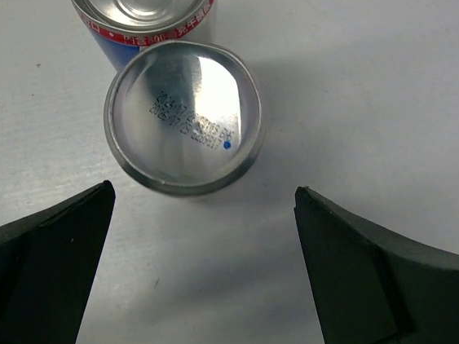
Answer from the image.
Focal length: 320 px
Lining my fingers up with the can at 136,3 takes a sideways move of 0.021 meters left.
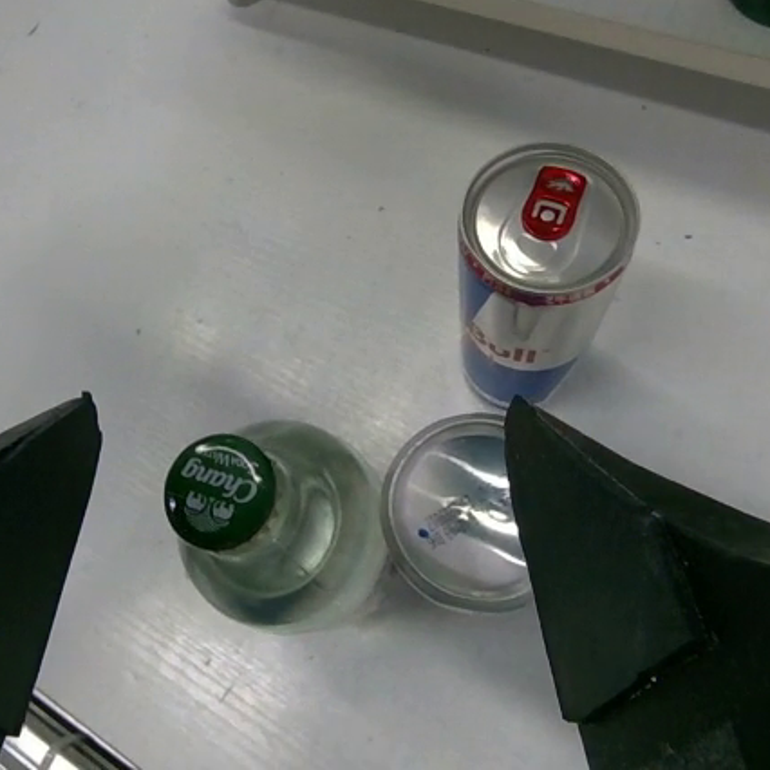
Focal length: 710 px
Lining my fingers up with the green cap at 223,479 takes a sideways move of 0.017 meters left.
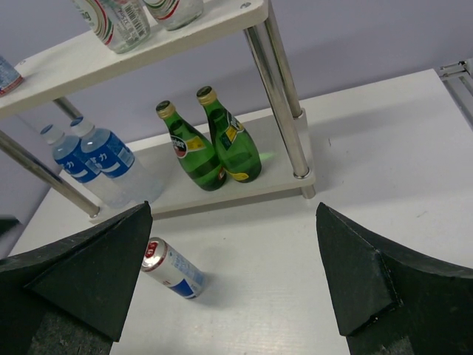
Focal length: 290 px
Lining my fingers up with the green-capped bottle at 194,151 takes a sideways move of 0.076 meters left.
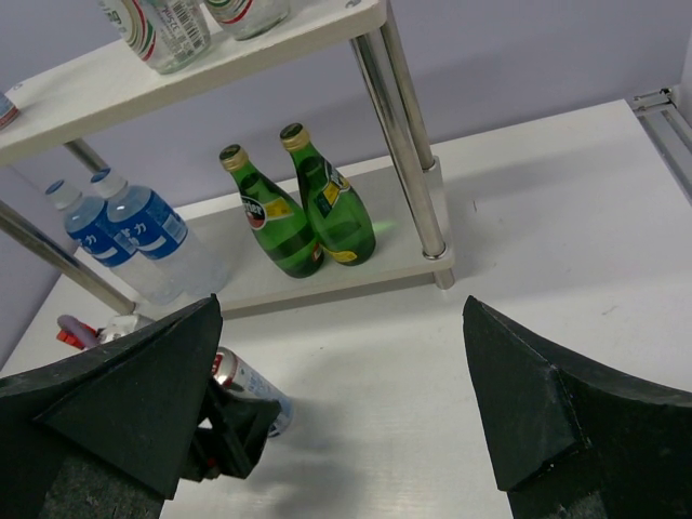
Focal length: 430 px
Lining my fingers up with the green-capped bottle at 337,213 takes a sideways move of 0.015 meters left.
